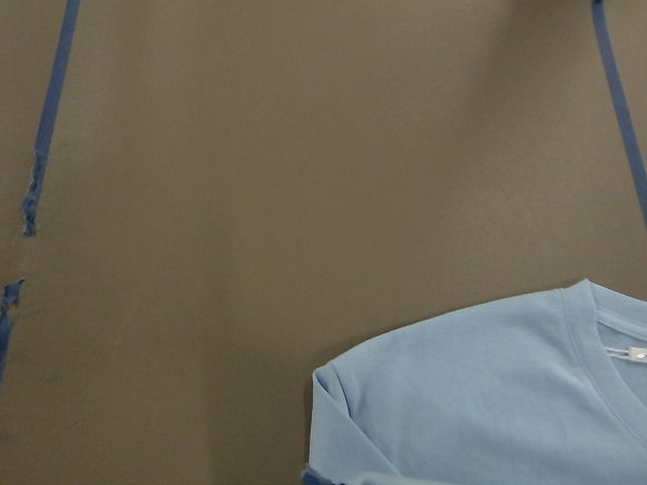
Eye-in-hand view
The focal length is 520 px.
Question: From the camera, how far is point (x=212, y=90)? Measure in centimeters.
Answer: Around 35.8 centimeters.

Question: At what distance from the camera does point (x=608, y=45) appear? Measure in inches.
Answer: Around 15.3 inches.

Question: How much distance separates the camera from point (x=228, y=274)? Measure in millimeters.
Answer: About 313 millimeters from the camera.

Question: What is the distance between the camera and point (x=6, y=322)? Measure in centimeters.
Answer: Depth: 29.6 centimeters.

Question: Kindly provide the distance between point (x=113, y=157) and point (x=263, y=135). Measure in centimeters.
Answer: Around 9.9 centimeters.

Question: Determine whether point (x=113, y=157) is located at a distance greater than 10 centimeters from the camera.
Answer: Yes

